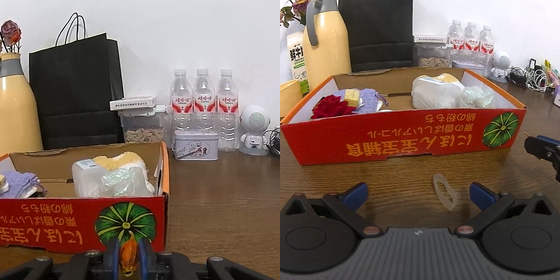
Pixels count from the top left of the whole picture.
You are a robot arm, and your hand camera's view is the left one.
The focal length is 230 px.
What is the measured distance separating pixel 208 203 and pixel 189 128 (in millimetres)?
316

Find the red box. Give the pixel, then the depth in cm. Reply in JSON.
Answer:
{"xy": [53, 224], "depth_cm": 21.0}

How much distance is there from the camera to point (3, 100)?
47.1 centimetres

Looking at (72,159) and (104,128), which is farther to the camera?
(104,128)

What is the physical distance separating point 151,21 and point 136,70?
15.9 centimetres

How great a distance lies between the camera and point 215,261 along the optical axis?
8.2 cm

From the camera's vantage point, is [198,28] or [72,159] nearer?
[72,159]

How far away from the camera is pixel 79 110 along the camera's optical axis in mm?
593

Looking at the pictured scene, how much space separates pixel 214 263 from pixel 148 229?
0.129 m

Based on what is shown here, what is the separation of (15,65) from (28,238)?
0.447m

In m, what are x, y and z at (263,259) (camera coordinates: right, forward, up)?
(0.128, 0.190, -0.114)

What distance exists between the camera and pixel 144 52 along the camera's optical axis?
644mm

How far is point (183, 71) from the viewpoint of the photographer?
605 mm

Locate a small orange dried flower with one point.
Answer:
(128, 255)

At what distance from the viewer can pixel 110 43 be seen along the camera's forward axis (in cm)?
56.0

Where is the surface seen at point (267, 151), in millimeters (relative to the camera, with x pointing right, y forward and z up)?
(360, 588, -16)

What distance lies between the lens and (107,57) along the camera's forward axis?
1.783 feet

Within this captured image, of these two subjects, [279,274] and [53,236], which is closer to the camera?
[279,274]

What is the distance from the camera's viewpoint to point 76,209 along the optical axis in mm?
203
